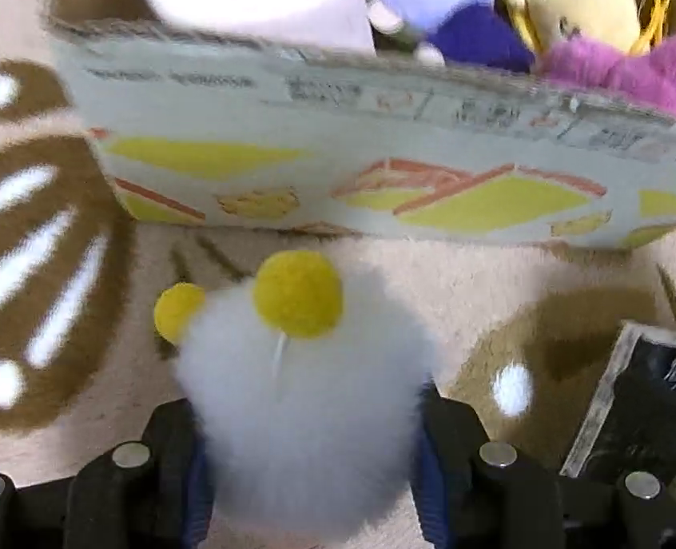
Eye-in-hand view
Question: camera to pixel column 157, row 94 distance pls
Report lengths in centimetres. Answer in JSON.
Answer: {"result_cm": 10.8}

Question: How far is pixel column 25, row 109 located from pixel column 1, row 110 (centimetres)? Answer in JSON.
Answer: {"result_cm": 1.4}

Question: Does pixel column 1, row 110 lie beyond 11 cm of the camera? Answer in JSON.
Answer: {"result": true}

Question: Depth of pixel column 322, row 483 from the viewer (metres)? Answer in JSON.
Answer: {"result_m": 0.086}

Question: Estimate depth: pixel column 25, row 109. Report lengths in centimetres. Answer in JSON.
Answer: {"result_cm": 18.2}

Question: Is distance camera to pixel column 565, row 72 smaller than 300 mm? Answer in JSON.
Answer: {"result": true}

